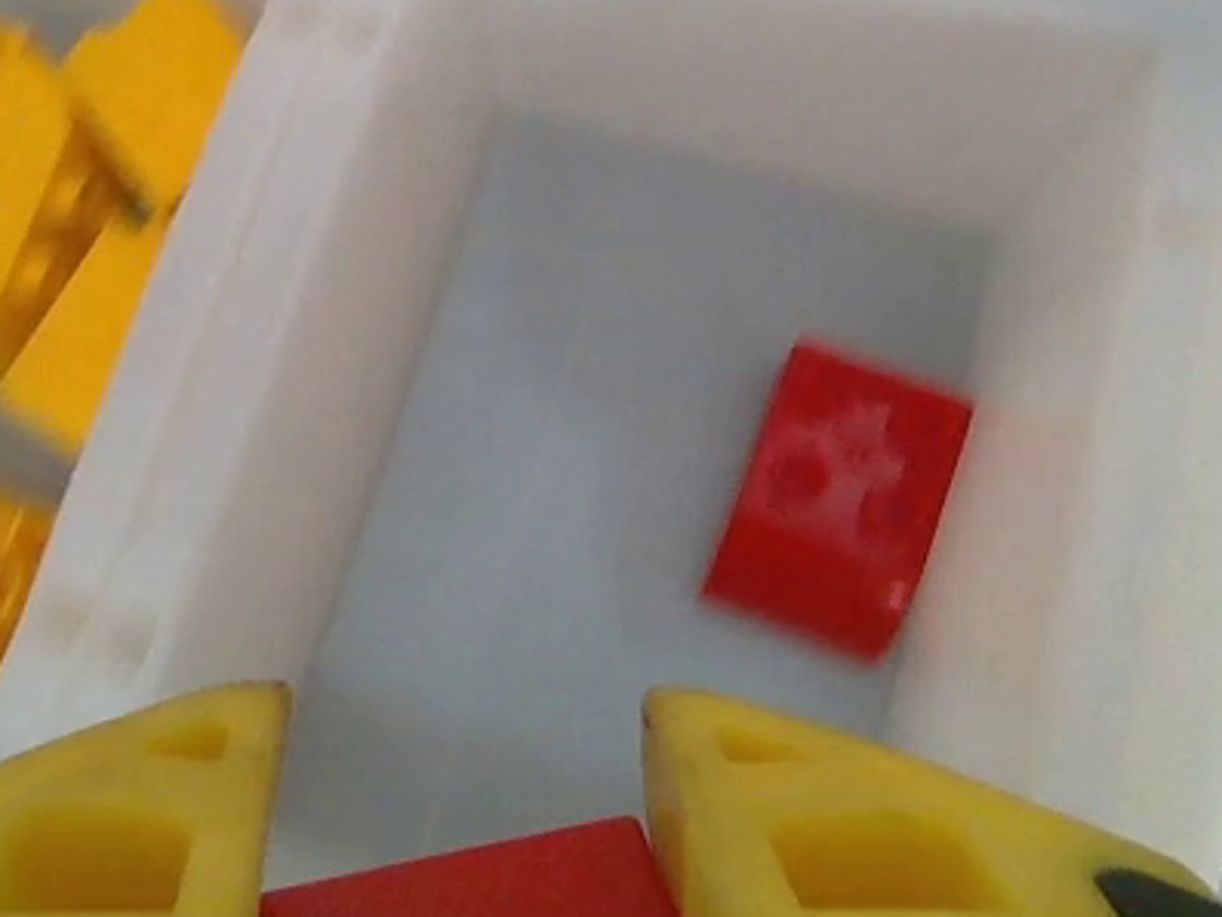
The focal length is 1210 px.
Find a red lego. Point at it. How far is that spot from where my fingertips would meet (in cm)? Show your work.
Where the fingertips would meet: pixel (488, 740), depth ~ 9.3 cm
Red lego: pixel (823, 552), depth ~ 19.8 cm
Forward = object depth - fingertip depth = 19.8 - 9.3 = 10.5 cm
Right of the fingertips ~ 5.6 cm
Down from the fingertips ~ 0.8 cm
Distance = sqrt(forward**2 + right**2 + down**2) = sqrt(10.5**2 + 5.6**2 + 0.8**2) = 11.9 cm
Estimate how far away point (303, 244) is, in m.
0.163
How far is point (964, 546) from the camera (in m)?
0.189
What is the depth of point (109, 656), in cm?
14.9
